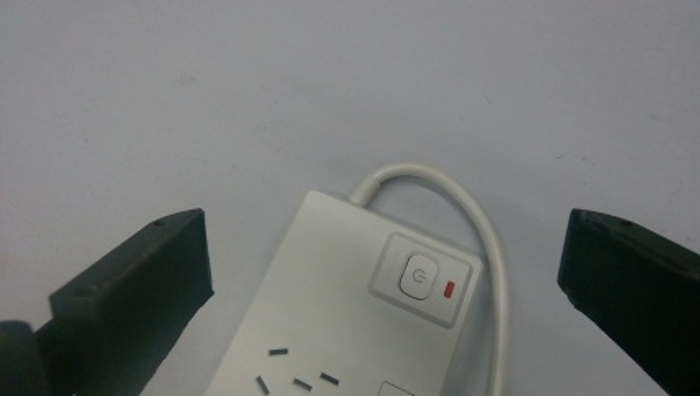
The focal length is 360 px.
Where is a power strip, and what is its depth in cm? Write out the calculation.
Position in the image: (350, 325)
Edges: (259, 290), (446, 369)
Size in pixels = sqrt((446 - 259)**2 + (369 - 290)**2) = 203 px
Real size ~ 8.3 cm
Distance from the camera = focal length * real size / size in pixels = 360 * 8.3 / 203 = 14.7 cm
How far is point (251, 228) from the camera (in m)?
0.19
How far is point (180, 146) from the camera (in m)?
0.20
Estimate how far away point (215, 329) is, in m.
0.17
